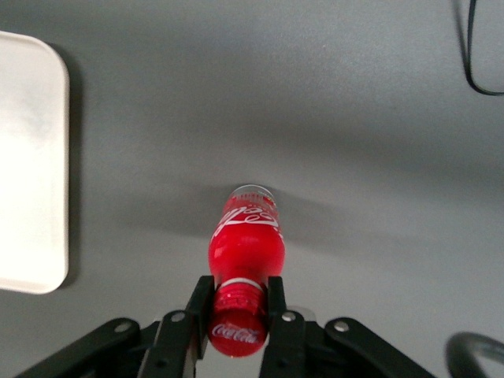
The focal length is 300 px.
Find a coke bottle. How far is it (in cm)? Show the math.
Position in the image: (246, 250)
Edge pixels: (210, 270), (280, 270)
Apparent span = 280 − 210 = 70 px
True span ≈ 4.1 cm
Depth = focal length × true span ÷ apparent span = 300 × 4.1 ÷ 70 = 17.6 cm
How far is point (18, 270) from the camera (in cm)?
33.6
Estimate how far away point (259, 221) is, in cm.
19.0
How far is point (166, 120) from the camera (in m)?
0.293
